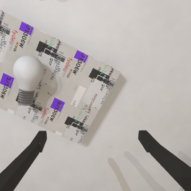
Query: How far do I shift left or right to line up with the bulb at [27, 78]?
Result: About 9.0 centimeters to the left, I think.
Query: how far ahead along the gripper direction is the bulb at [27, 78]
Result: 8.1 centimeters in the pointing direction.
